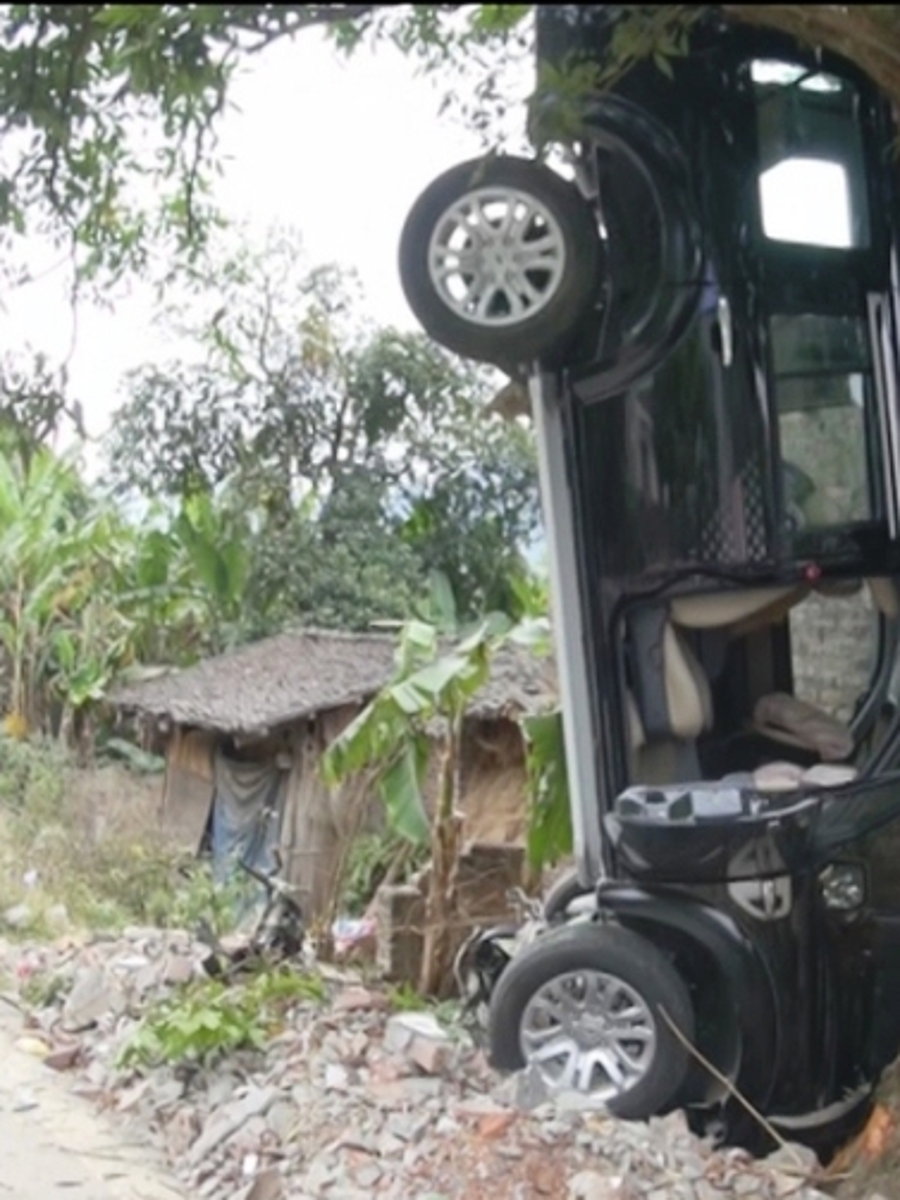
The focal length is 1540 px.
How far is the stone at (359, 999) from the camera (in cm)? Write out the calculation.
Edges: (333, 1000), (386, 1000)
Real span ≈ 25.2 cm
Apparent span = 386 - 333 = 53 px
Depth = focal length * real span / apparent span = 1540 * 25.2 / 53 = 732.2 cm
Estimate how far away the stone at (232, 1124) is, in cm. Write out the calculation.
Edges: (185, 1156), (273, 1087)
Real span ≈ 43.1 cm
Apparent span = sqrt((273 - 185)^2 + (1156 - 1087)^2) = 112 px
Depth = focal length * real span / apparent span = 1540 * 43.1 / 112 = 592.6 cm
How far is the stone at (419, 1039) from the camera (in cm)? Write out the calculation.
Edges: (382, 1043), (455, 1043)
Real span ≈ 30.4 cm
Apparent span = 455 - 382 = 73 px
Depth = focal length * real span / apparent span = 1540 * 30.4 / 73 = 641.3 cm
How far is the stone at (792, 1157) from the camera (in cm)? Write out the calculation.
Edges: (764, 1159), (821, 1170)
Real span ≈ 21.2 cm
Apparent span = sqrt((821 - 764)^2 + (1170 - 1159)^2) = 58 px
Depth = focal length * real span / apparent span = 1540 * 21.2 / 58 = 562.9 cm
